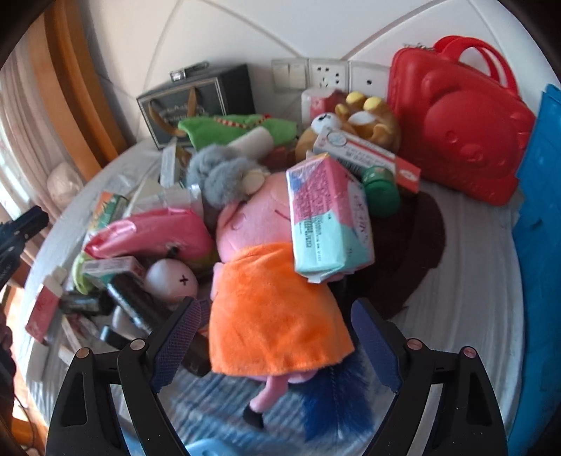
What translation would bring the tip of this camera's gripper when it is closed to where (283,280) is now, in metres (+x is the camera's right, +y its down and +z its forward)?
(0.004, -0.008, 0.018)

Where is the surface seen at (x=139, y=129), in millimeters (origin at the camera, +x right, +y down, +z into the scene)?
(-519, -412, 618)

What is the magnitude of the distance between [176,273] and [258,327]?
117 mm

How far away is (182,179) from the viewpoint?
11.43 inches

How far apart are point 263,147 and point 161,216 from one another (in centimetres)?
18.7

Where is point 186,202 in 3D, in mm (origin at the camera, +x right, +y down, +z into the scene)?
(-87, -36, 196)

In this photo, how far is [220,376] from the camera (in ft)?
0.619

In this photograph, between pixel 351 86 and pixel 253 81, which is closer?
pixel 351 86

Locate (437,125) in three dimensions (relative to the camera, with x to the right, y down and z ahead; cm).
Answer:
(23.7, -16.7, 21.9)

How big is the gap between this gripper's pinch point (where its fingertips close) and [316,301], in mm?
27

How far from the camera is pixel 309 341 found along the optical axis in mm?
120

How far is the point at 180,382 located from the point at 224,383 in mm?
55

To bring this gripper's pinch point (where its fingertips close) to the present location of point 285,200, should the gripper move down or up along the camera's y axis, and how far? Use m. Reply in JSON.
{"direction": "up", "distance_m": 0.069}

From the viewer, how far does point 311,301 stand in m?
0.137

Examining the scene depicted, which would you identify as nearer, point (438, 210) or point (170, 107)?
point (438, 210)

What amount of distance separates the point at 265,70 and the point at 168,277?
458 mm

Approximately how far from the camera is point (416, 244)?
0.174 m

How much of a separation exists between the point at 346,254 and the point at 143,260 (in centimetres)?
22.3

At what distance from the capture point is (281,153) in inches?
13.29

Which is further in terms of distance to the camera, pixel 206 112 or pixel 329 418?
pixel 206 112

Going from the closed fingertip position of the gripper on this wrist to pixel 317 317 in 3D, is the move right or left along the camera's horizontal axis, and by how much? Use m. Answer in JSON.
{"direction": "right", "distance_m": 0.025}

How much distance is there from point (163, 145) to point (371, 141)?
1.710 feet

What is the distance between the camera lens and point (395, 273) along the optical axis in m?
0.178

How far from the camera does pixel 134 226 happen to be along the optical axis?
0.179m

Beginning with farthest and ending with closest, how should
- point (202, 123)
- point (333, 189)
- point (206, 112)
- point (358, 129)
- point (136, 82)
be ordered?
point (136, 82) → point (206, 112) → point (202, 123) → point (358, 129) → point (333, 189)

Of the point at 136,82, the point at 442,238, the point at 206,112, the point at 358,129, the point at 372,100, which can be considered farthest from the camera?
the point at 136,82

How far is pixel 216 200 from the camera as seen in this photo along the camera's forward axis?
0.636 feet
